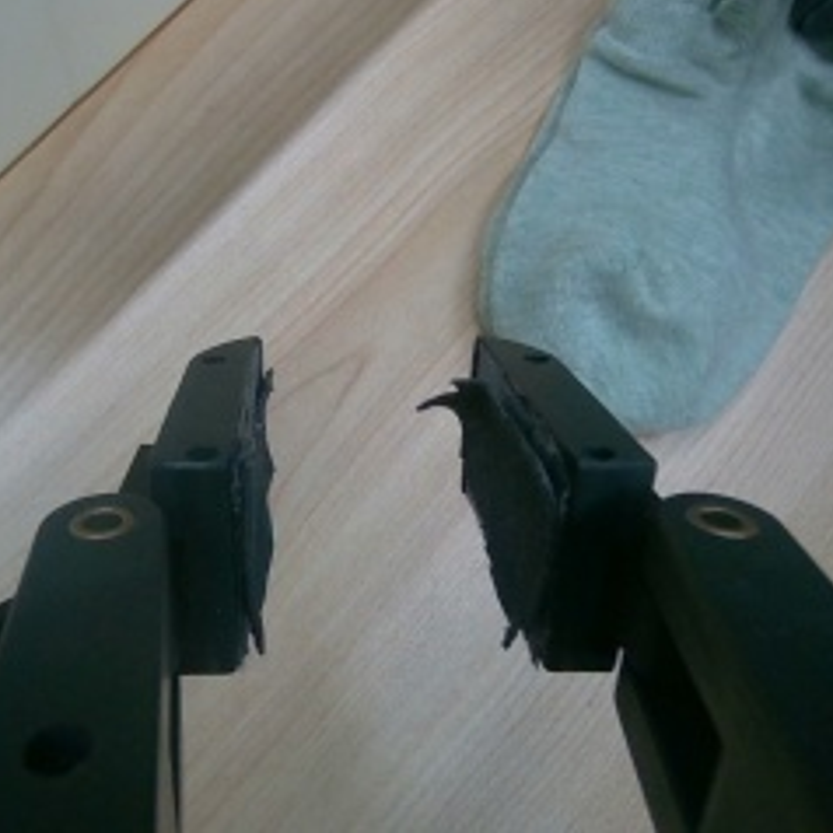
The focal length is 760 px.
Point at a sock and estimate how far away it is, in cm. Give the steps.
Position in the image: (715, 138)
Opposite edges: (555, 107), (818, 261)
Span in the image = √((818 − 555)² + (261 − 107)²) = 305 px
Physical span ≈ 8.1 cm
Distance from the camera = focal length × physical span ÷ span in the image = 760 × 8.1 ÷ 305 = 20.2 cm
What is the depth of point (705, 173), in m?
0.181
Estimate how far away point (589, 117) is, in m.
0.188
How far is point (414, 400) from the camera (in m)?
0.180
